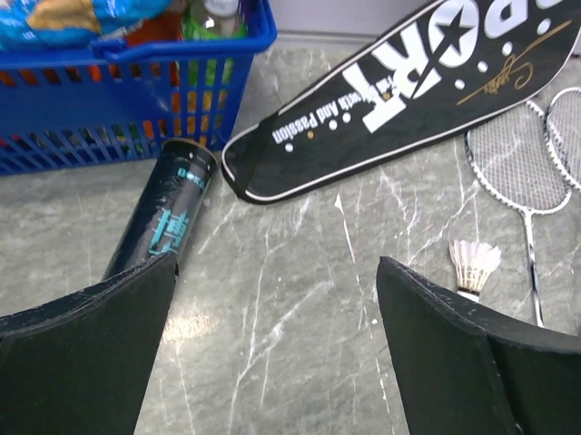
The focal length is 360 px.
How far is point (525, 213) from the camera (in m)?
0.54
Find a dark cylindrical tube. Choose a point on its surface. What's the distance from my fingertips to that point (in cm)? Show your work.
Where the fingertips would meet: at (275, 262), depth ≈ 14.9 cm
Dark cylindrical tube: at (166, 210), depth ≈ 37.4 cm
Forward = object depth − fingertip depth = 37.4 − 14.9 = 22.5 cm
Right of the fingertips ≈ -12.3 cm
Down from the fingertips ≈ -2.7 cm
Straight-line distance = √(forward² + right² + down²) = √(22.5² + (-12.3)² + (-2.7)²) = 25.8 cm
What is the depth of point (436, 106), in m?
0.56
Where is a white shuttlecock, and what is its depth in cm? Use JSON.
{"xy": [475, 258], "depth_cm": 44.4}
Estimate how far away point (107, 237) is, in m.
0.41
